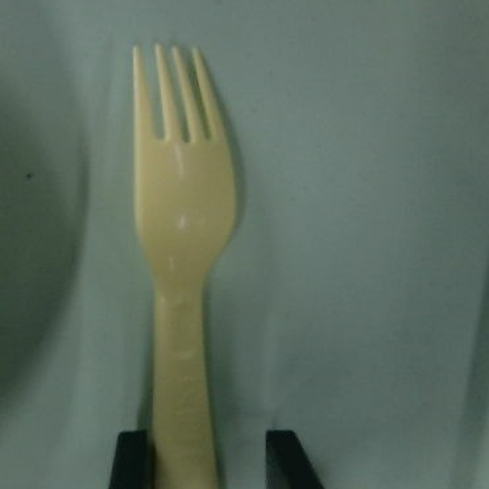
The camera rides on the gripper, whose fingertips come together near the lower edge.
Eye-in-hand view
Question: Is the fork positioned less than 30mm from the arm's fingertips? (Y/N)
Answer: N

